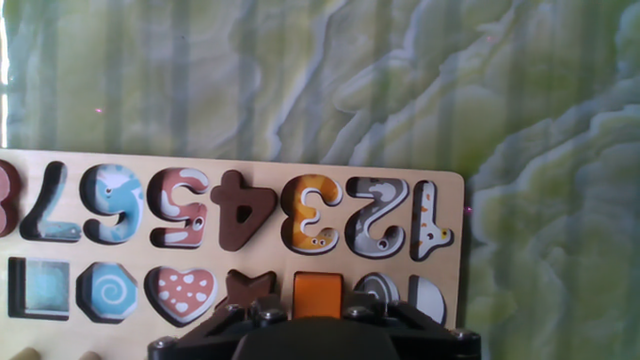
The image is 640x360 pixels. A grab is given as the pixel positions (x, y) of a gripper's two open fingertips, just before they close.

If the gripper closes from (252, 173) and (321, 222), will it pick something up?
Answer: No

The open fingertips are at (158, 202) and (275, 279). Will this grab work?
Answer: No

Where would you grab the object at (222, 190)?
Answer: [[204, 182], [274, 231]]

